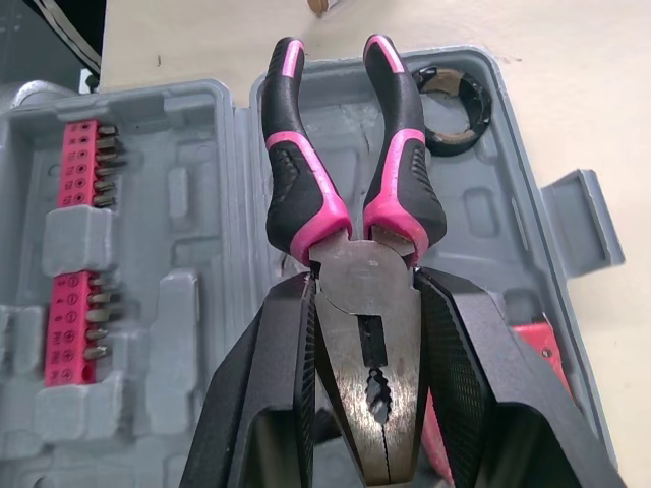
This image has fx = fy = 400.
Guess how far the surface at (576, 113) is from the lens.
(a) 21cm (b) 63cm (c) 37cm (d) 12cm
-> (a)
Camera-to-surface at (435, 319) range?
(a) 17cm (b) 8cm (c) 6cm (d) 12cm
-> (b)
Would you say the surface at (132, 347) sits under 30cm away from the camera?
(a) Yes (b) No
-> (a)
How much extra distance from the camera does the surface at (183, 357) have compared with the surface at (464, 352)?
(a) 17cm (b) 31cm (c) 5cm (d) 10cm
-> (d)
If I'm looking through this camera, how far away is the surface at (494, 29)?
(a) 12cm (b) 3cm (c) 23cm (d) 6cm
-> (c)
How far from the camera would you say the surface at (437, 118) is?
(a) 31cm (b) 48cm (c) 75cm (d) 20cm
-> (d)
